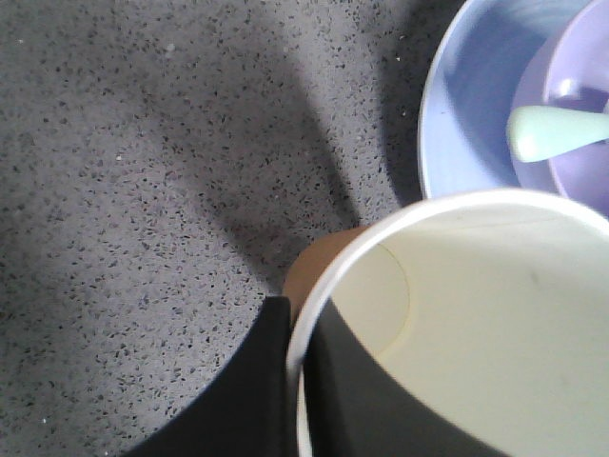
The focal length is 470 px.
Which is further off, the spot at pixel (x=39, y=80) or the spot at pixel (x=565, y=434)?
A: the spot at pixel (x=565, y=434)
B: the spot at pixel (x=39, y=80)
B: the spot at pixel (x=39, y=80)
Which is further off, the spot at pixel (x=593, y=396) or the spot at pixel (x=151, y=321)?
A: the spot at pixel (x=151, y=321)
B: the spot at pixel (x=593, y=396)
A: the spot at pixel (x=151, y=321)
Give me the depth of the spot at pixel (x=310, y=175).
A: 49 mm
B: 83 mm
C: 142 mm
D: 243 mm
D: 243 mm
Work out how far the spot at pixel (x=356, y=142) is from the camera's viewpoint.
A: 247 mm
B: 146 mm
A: 247 mm
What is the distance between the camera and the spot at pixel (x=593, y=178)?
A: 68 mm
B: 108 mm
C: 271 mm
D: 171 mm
C: 271 mm
